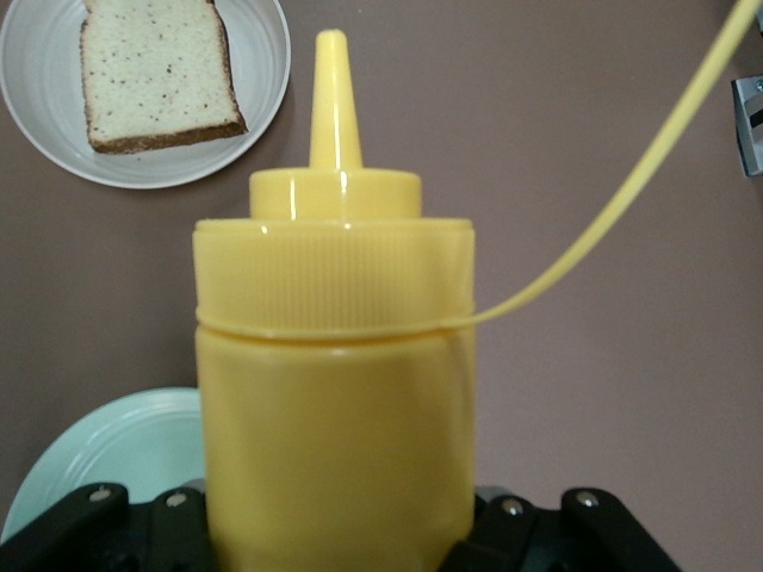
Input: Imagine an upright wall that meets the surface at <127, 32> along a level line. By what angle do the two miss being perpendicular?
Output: 1°
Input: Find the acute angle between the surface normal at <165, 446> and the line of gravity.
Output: 10°
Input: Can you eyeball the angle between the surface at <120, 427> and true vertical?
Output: 60°
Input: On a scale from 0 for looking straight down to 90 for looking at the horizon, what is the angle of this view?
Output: 9°
